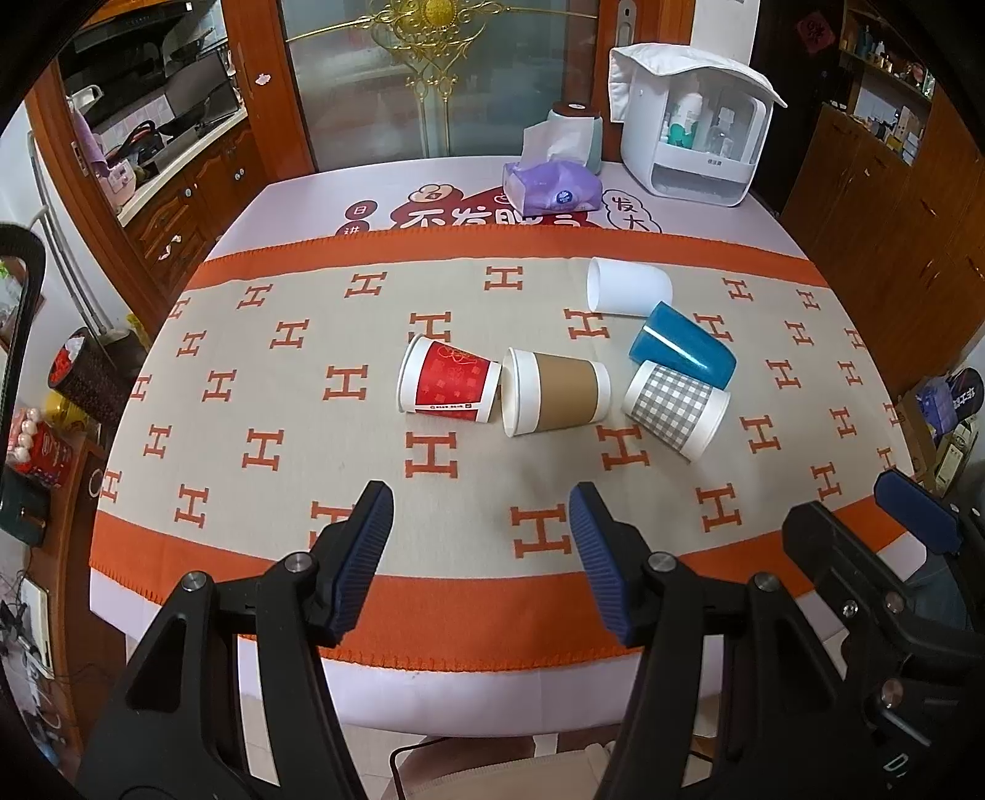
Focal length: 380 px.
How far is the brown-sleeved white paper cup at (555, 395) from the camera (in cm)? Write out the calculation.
Real span ≈ 6.2 cm
Endpoints: (553, 355), (558, 428)
Span in pixels = √((558 − 553)² + (428 − 355)²) = 73 px
Distance from the camera = focal length × real span / span in pixels = 380 × 6.2 / 73 = 32.3 cm
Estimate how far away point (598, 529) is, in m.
0.096
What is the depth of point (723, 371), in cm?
32.1
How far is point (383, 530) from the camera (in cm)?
10.9
